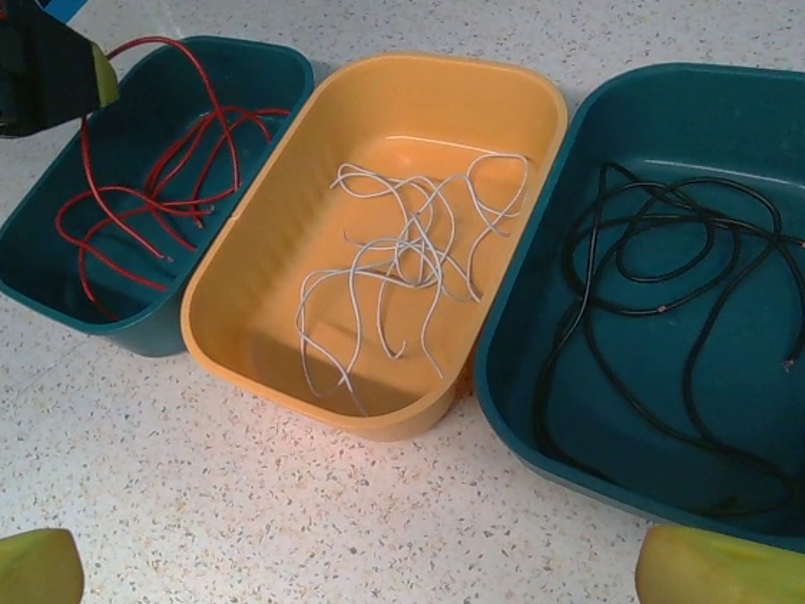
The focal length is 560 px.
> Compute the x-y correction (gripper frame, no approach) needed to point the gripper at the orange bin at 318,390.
left: 2 cm and down: 10 cm
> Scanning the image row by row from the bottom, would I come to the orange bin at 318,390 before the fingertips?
no
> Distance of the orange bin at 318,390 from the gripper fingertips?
25 cm
